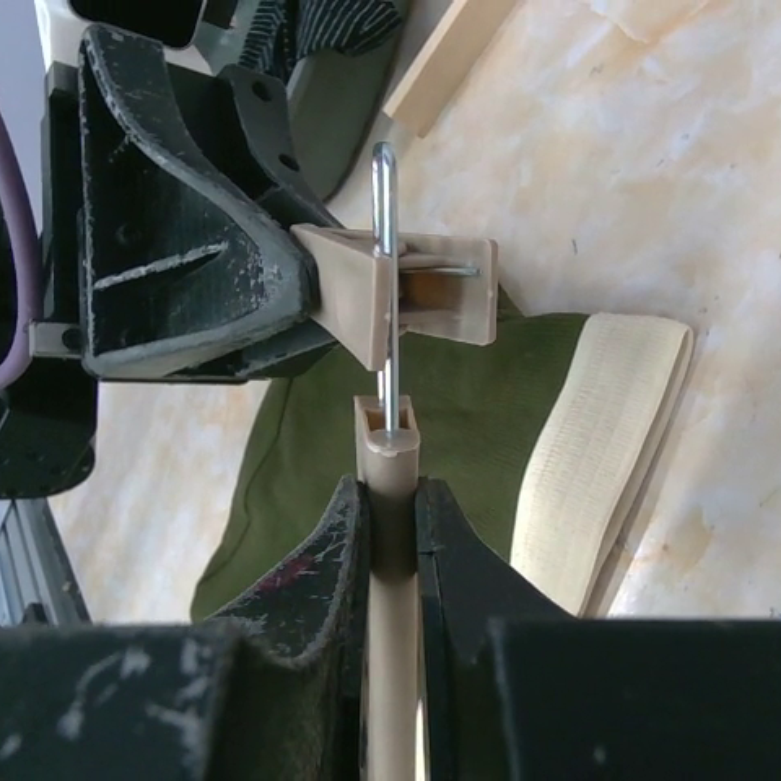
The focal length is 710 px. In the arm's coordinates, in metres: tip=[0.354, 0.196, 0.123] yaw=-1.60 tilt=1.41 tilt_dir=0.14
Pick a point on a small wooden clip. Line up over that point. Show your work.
Small wooden clip: pixel (418, 293)
Spot straight below the gripper: (662, 574)
Error right in the picture ~ 0.021 m (measured in the arm's xy plane; from this camera angle, the point appears left of the landing spot)
Error up in the picture ~ 0.032 m
Picture right, in the arm's axes = (cos(yaw), sin(yaw)) = (cos(-1.60), sin(-1.60)) = (-0.029, -1.000)
Picture up, in the arm's axes = (-sin(yaw), cos(yaw)) = (1.000, -0.029)
Move = error right * picture right + error up * picture up = 0.021 * (-0.029, -1.000) + 0.032 * (1.000, -0.029) = (0.031, -0.022) m
New position = tip + move = (0.354, 0.196) + (0.031, -0.022) = (0.385, 0.174) m
Length of the move = sqrt(0.031**2 + (-0.022)**2) = 0.038 m
Lined up already (within 0.02 m)? 0.038 >= 0.02, so no
